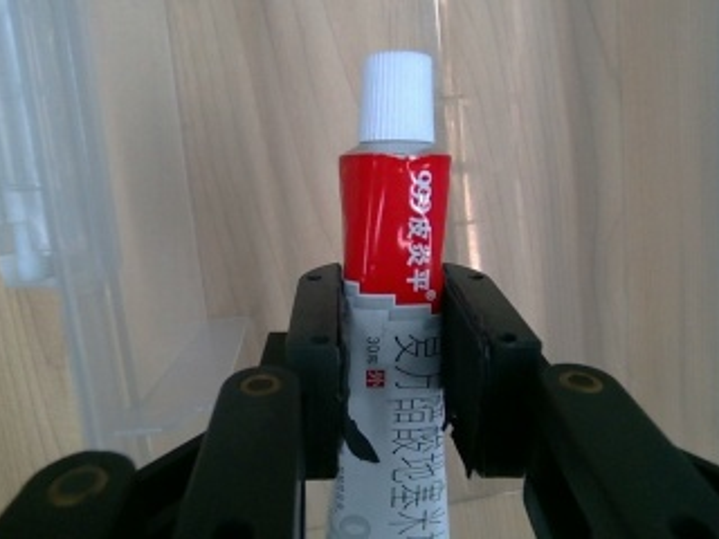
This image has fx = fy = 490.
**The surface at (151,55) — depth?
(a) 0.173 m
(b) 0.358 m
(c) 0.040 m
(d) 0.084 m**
(a)

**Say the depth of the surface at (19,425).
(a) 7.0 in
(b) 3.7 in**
(a)

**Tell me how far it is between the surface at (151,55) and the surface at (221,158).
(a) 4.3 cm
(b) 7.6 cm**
(a)

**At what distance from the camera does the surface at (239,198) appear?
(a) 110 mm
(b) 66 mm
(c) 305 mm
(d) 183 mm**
(d)

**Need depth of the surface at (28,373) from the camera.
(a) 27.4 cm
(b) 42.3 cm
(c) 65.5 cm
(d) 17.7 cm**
(d)

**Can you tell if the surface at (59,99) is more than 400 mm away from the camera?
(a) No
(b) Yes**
(a)

